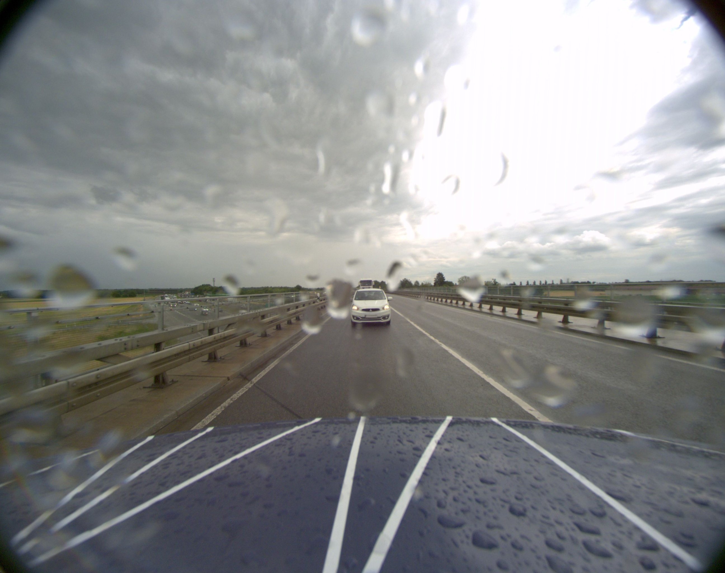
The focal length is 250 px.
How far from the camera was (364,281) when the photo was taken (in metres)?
48.3

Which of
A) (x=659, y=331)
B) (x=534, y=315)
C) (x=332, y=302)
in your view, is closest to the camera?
(x=659, y=331)

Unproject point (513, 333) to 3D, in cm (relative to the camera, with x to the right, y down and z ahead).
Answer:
(494, 144, 843)

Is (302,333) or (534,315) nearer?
(302,333)

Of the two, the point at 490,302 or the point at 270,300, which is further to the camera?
the point at 490,302

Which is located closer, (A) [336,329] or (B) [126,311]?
(B) [126,311]

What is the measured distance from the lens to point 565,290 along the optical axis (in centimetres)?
1297

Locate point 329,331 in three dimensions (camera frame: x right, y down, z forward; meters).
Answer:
(-1.32, 1.63, 9.84)

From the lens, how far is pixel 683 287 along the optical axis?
8144 mm

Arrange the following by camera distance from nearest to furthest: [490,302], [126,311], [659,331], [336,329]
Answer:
[126,311], [659,331], [336,329], [490,302]

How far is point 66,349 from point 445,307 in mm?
60898

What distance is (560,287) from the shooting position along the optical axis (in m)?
13.4

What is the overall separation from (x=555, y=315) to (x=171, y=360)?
433 inches

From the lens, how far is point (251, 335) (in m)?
6.42

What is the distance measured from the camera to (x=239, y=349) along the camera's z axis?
6483 mm

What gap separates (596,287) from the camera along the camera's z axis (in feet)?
36.8

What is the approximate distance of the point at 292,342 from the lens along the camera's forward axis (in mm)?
7900

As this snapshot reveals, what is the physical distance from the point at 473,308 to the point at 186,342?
15.6 metres

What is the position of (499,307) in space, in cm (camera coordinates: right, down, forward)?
(681, 92, 1276)

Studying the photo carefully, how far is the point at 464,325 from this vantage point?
10175 millimetres

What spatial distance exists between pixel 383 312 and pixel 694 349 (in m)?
8.08

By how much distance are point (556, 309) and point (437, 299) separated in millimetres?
15908

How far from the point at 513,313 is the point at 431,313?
4181 millimetres
